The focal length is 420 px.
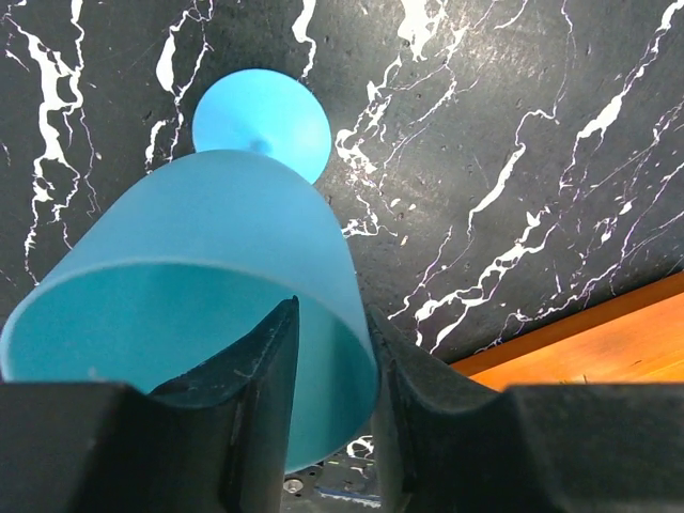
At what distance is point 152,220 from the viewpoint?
97 mm

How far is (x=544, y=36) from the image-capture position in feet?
0.70

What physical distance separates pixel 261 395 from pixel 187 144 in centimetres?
19.2

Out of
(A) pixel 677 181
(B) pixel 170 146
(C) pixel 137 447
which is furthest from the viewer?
(A) pixel 677 181

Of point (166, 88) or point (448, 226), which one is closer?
point (166, 88)

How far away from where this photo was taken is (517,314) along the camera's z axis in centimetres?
31.5

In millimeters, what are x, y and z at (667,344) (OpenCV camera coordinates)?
(252, 64, 313)

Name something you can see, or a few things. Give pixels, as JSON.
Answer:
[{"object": "blue wine glass", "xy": [203, 235]}]

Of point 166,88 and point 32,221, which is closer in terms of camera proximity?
point 166,88

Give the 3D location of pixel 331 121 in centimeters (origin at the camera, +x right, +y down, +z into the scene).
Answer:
(-0.1, -7.6, 23.0)

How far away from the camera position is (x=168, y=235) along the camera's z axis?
9.1 centimetres

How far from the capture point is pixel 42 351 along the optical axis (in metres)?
0.10

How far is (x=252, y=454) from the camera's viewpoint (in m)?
0.07

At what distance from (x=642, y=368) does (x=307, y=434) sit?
12.68 inches

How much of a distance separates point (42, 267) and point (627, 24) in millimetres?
367

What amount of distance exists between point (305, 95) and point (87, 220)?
15.3 centimetres

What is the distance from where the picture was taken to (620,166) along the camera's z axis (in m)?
0.26

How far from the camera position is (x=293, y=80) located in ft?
0.71
